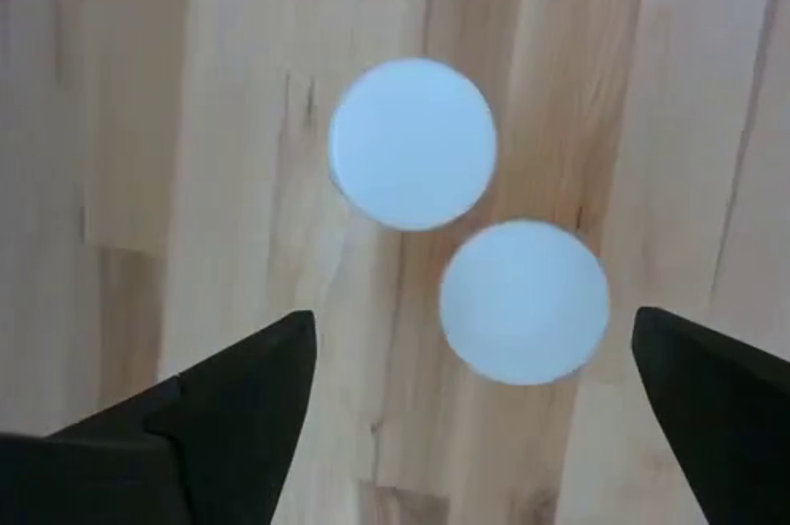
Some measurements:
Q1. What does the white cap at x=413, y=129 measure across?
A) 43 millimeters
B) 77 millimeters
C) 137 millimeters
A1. A)

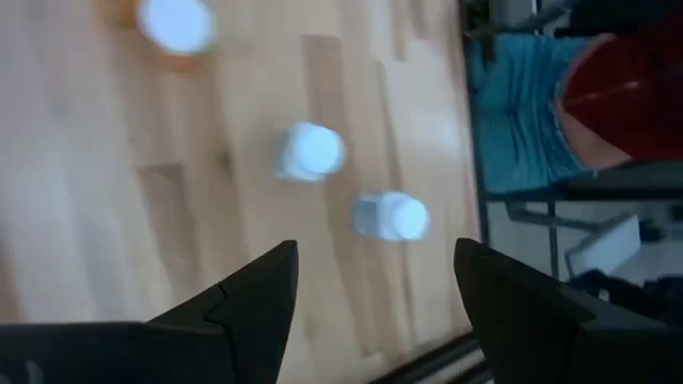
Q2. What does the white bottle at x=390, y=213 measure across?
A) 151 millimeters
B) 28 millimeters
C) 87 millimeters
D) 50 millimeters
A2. D)

